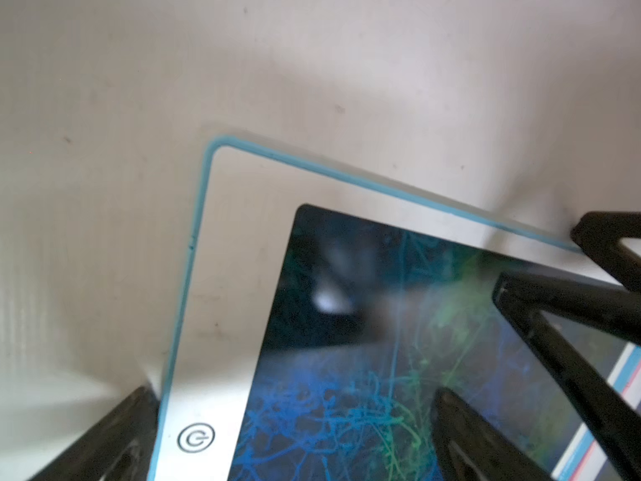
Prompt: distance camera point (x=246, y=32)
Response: About 2.8 in.

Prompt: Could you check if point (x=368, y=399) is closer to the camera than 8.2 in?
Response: Yep.

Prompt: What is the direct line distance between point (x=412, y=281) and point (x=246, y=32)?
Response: About 3.8 in.

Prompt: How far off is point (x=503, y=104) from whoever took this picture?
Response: About 4.2 in.

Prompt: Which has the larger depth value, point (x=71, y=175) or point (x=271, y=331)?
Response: Point (x=271, y=331).

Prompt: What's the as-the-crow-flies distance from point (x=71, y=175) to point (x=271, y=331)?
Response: About 2.8 in.

